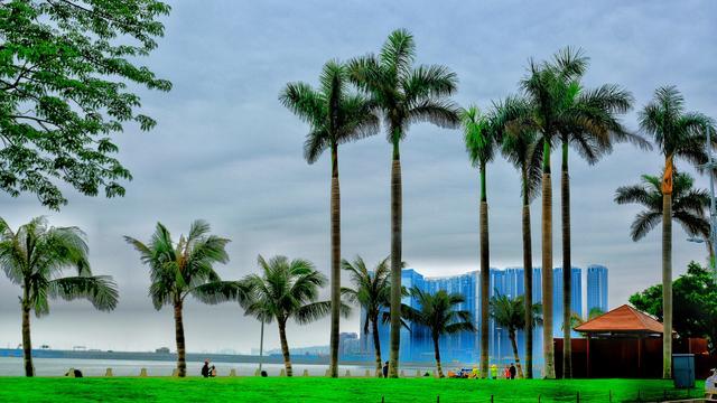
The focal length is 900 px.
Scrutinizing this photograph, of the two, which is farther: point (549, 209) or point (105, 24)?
point (549, 209)

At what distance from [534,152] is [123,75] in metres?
33.0

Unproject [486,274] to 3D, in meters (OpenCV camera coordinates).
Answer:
(7.18, 4.11, 50.34)

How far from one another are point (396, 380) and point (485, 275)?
14705 mm

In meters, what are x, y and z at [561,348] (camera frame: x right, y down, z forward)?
(11.74, 8.51, 51.94)

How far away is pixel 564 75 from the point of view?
46.1m

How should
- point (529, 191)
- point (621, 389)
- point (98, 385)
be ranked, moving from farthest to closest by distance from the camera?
point (529, 191)
point (621, 389)
point (98, 385)

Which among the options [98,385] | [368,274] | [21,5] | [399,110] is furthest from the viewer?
[368,274]

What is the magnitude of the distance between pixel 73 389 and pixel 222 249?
22575mm

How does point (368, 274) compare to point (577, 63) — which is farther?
point (368, 274)

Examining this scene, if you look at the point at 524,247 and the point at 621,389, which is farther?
the point at 524,247

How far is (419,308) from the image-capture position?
244 feet

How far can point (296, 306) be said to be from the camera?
58.4 m

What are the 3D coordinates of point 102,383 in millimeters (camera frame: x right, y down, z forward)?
(-8083, 5749, 28406)

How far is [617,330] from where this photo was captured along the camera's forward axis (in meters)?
51.8

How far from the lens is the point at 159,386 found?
2864cm

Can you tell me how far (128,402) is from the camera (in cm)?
2416

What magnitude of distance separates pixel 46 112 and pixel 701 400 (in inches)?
1001

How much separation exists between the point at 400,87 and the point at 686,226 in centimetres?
2438

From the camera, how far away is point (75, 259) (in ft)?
133

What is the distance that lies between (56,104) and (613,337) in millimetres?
42834

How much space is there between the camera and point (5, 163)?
2003 cm

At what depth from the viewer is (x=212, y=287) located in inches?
1912
